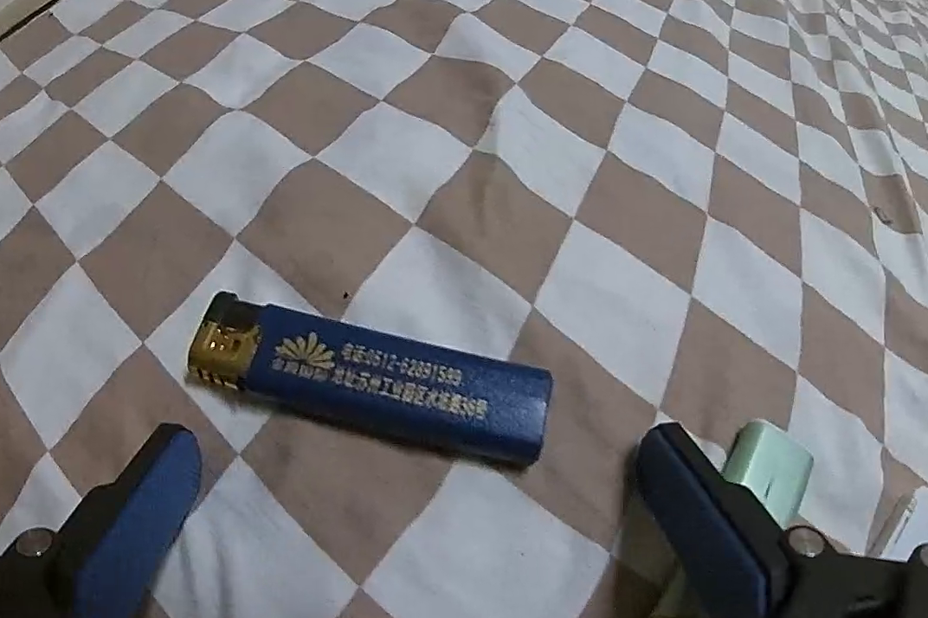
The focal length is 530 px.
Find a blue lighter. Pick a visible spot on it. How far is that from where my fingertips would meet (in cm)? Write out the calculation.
Where the fingertips would meet: pixel (413, 417), depth ≈ 13.1 cm
Blue lighter: pixel (373, 377), depth ≈ 10.7 cm
Ahead = object depth − fingertip depth = 10.7 − 13.1 = -2.4 cm
Right of the fingertips ≈ -0.8 cm
Down from the fingertips ≈ -1.5 cm
Total distance = √(ahead² + right² + down²) = √((-2.4)² + (-0.8)² + (-1.5)²) = 2.9 cm
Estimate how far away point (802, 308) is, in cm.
13.3
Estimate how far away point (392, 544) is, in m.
0.10
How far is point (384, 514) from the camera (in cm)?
9.9
